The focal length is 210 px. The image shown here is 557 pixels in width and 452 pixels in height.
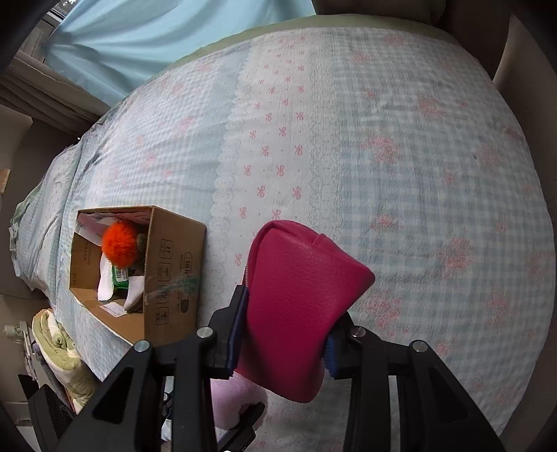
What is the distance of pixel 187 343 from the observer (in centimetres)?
6.9

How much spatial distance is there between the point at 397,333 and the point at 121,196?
1.889 ft

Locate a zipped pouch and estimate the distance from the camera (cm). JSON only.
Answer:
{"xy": [299, 298], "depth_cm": 8.9}

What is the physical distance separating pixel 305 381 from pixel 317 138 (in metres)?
0.27

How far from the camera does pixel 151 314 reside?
20.5cm

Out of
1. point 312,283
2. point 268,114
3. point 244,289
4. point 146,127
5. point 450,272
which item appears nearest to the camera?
point 312,283

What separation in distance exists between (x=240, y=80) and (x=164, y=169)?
8.99 inches

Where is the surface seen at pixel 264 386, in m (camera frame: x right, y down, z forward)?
(-0.008, 0.085, 0.100)

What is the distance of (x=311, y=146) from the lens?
0.26 m

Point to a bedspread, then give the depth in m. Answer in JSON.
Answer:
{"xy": [400, 145], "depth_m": 0.216}

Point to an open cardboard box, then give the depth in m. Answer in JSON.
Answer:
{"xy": [174, 275], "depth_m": 0.243}

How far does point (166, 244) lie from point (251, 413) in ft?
0.66

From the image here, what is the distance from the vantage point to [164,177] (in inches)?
13.63

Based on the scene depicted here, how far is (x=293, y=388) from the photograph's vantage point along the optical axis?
0.308ft

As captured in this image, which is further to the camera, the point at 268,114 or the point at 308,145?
the point at 268,114

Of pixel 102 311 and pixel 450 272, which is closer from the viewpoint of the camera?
pixel 450 272

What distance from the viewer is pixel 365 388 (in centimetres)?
4.8

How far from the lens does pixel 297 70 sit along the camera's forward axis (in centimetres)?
28.9

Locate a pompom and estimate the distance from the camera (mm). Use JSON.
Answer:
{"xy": [120, 244], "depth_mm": 257}

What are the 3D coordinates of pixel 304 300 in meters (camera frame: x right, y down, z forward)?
(0.011, 0.027, 0.088)

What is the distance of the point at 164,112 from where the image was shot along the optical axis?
0.40 metres
